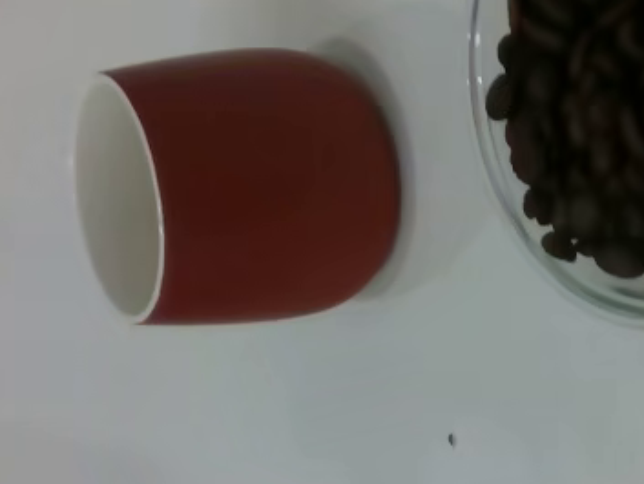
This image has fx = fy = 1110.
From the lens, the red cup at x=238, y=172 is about 341 mm away.
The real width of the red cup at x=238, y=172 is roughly 112 mm.
